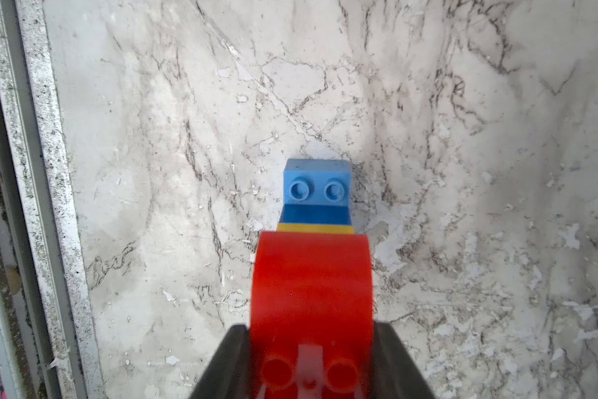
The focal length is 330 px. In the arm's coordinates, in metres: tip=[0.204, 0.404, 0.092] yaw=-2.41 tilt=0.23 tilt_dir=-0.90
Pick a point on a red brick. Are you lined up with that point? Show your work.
Red brick: pixel (310, 283)
Spot straight below the gripper: (303, 346)
Offset right in the image ≈ 0.001 m
Offset up in the image ≈ 0.023 m
Image right, in the arm's axes = (cos(yaw), sin(yaw)) = (cos(-2.41), sin(-2.41)) = (-0.744, -0.668)
Image up, in the arm's axes = (-sin(yaw), cos(yaw)) = (0.668, -0.744)
Move = offset right × image right + offset up × image up = 0.001 × (-0.744, -0.668) + 0.023 × (0.668, -0.744) = (0.015, -0.018) m
Target = tip + move = (0.204, 0.404) + (0.015, -0.018) = (0.219, 0.386) m
Length of the move = √(0.015² + (-0.018)²) = 0.023 m
Lined up (within 0.02 m)? 0.023 ≥ 0.02, so no
